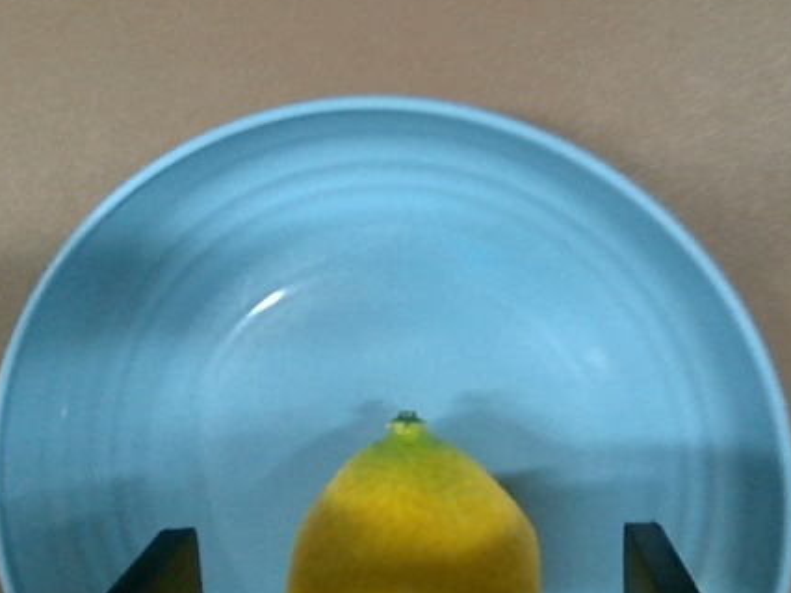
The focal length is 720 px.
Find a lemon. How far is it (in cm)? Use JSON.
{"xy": [413, 580], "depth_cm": 14.1}
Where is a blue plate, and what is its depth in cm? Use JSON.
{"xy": [335, 264], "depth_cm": 18.6}
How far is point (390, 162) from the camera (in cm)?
17.4
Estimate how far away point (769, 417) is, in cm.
16.3
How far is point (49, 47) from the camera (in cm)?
19.4
